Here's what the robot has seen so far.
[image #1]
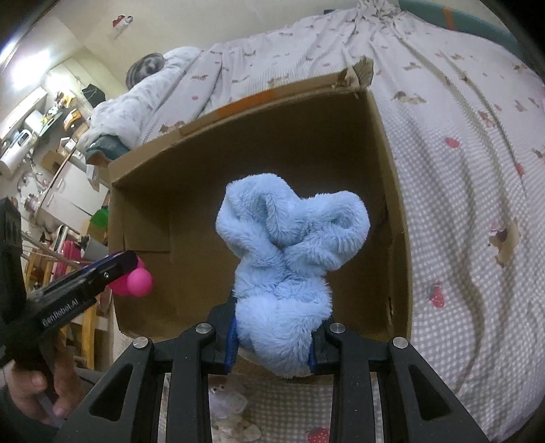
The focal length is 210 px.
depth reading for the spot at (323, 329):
3.1 inches
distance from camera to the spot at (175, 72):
25.6 inches
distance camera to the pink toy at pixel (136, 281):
6.5 inches
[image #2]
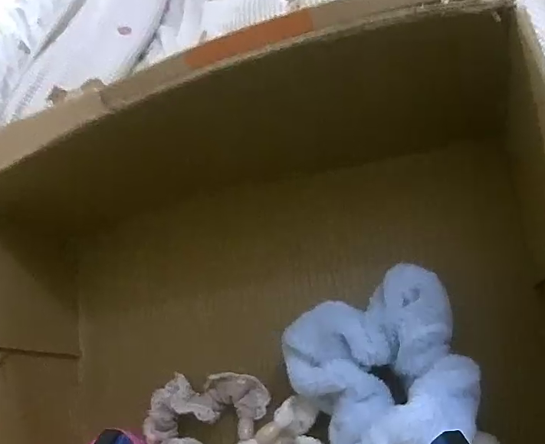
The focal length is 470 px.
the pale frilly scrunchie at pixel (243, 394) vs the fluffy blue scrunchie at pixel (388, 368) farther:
the pale frilly scrunchie
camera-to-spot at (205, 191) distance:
10.2 inches
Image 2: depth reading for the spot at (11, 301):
9.5 inches
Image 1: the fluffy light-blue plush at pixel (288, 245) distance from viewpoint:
3.6 inches
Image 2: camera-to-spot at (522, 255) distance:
7.8 inches
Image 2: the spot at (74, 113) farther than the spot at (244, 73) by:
6.7 inches
